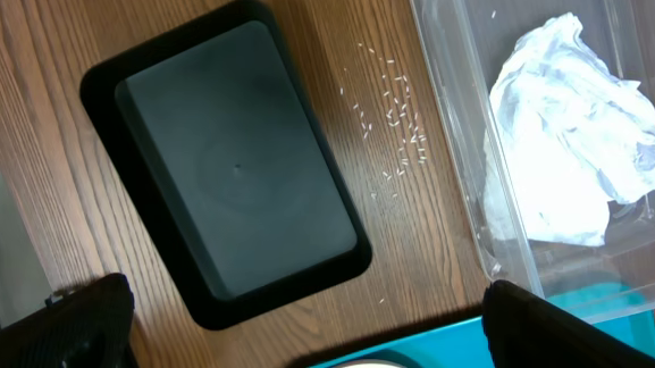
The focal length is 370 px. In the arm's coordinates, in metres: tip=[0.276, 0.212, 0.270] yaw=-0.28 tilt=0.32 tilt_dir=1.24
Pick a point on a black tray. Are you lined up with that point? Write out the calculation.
Black tray: at (203, 119)
Going straight down, the gripper lands at: (304, 161)
Error right in the picture ≈ -0.100 m
Error up in the picture ≈ 0.040 m
Picture right, in the arm's axes = (cos(yaw), sin(yaw)) = (cos(-0.28), sin(-0.28)) = (0.961, -0.276)
Picture up, in the arm's axes = (-sin(yaw), cos(yaw)) = (0.276, 0.961)
Move = error right * picture right + error up * picture up = -0.100 * (0.961, -0.276) + 0.040 * (0.276, 0.961) = (-0.085, 0.066) m
New position = tip + move = (0.276, 0.212) + (-0.085, 0.066) = (0.191, 0.278) m
Distance to move = sqrt((-0.085)^2 + 0.066^2) = 0.108 m
Lined up (within 0.02 m)? 0.108 >= 0.02, so no
